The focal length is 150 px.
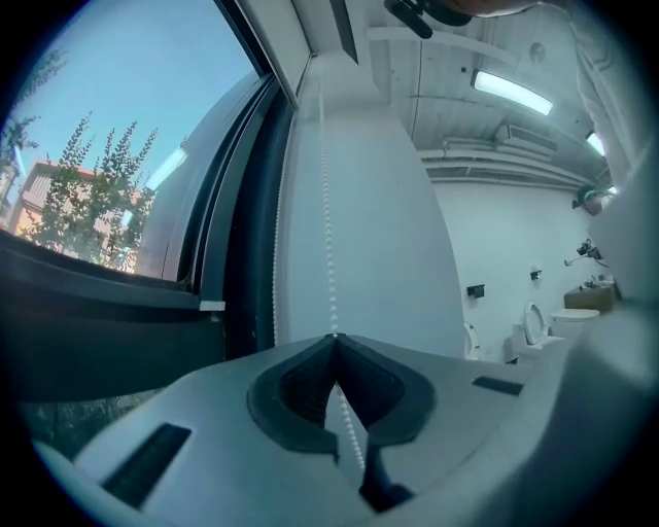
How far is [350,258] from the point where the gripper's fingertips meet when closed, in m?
0.094

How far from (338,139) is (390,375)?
0.329 meters

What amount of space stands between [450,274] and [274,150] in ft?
1.044

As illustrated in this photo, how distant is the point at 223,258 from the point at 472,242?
2.181 meters

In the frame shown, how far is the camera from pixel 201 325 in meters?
0.134

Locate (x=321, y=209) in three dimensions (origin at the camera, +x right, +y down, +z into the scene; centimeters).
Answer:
(-1.3, -7.3, 21.1)

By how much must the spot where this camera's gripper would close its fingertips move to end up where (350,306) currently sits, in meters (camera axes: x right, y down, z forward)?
(0.014, -0.002, 0.061)

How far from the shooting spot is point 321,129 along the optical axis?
0.833ft

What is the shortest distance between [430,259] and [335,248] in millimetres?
115

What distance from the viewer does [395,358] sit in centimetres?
6.9

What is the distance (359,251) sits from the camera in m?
0.183

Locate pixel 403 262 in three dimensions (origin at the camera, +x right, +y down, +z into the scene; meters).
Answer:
(0.082, 0.002, 0.168)

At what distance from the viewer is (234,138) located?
0.191 meters

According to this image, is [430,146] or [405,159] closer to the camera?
[405,159]

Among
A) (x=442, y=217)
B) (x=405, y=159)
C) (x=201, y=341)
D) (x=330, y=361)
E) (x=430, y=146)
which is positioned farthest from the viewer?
(x=430, y=146)

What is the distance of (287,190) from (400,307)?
234 millimetres

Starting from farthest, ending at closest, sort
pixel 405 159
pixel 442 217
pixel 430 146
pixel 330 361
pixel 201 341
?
pixel 430 146
pixel 405 159
pixel 442 217
pixel 201 341
pixel 330 361

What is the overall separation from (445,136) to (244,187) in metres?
2.289

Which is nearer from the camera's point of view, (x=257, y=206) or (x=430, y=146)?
(x=257, y=206)

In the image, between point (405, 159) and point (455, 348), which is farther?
point (405, 159)

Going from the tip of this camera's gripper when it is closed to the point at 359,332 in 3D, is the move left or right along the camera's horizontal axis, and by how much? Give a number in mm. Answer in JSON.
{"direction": "right", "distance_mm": 24}

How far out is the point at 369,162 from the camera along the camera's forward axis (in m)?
0.211

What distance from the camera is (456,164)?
52.33 inches

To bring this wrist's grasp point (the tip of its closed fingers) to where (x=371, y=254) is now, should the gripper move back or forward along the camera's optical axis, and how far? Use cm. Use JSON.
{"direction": "forward", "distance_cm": 6.9}

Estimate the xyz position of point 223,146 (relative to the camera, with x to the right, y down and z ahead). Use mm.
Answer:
(-171, -184, 185)

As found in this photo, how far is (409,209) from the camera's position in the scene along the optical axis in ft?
0.589

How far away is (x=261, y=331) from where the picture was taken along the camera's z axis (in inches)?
6.17
